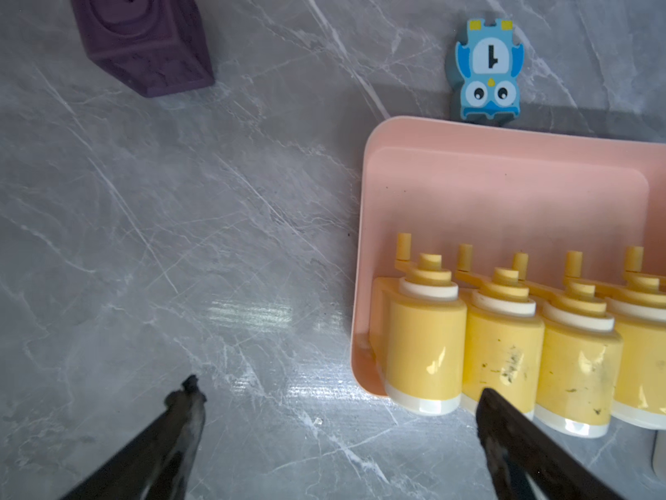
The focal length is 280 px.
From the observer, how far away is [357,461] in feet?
0.82

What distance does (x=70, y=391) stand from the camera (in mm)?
238

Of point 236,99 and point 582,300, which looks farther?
point 236,99

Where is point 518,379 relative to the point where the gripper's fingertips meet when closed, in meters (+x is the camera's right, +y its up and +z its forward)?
(0.101, -0.019, 0.058)

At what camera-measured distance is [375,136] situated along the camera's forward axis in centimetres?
19.6

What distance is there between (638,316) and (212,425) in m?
0.32

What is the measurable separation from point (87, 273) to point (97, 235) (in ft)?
0.10

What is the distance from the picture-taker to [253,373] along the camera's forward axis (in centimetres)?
24.1

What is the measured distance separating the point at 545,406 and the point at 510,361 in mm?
48

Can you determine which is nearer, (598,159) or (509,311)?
(509,311)

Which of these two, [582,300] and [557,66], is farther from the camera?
[557,66]

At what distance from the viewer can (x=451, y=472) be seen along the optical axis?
254 millimetres

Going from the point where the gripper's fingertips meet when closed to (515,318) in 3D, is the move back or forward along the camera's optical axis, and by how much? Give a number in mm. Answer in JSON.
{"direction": "forward", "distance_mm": 59}

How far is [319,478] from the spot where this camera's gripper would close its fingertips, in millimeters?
209

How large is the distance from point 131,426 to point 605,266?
427 millimetres

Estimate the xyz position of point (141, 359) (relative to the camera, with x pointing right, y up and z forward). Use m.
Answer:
(-0.157, -0.084, 0.238)

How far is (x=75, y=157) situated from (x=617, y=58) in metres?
0.45

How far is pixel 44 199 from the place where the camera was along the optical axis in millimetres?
225

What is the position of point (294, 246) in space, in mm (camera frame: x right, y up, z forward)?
(-31, 3, 232)

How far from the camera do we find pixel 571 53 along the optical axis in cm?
22.4

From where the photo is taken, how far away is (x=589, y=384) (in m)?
0.16

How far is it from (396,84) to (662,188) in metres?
0.24

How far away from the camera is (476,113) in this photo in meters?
0.21

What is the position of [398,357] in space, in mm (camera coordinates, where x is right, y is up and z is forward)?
(38, -59, 163)

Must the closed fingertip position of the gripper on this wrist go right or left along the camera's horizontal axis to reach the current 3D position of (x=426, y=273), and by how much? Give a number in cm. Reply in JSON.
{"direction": "right", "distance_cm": 5.1}
